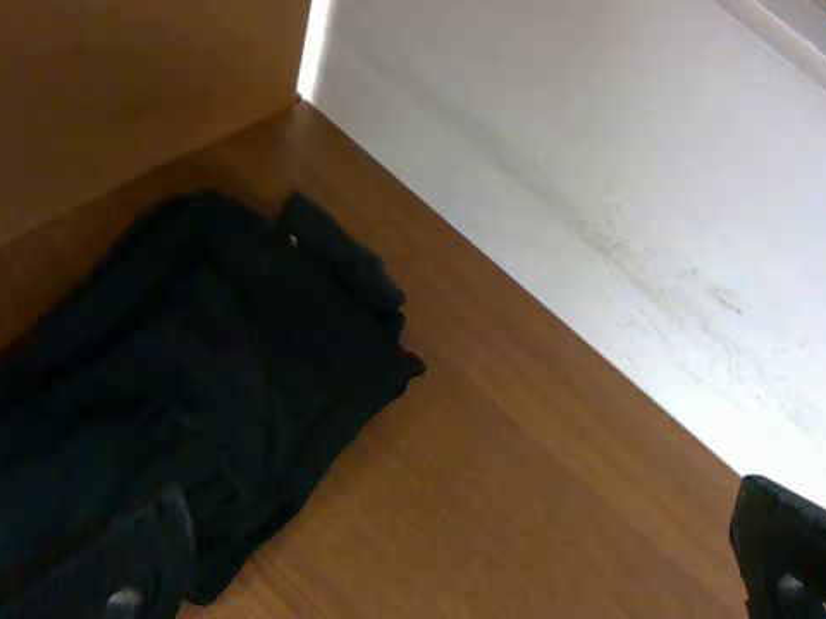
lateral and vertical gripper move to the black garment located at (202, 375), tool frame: left 7.8 inches; down 6.2 inches
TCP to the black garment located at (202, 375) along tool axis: 11.2 inches
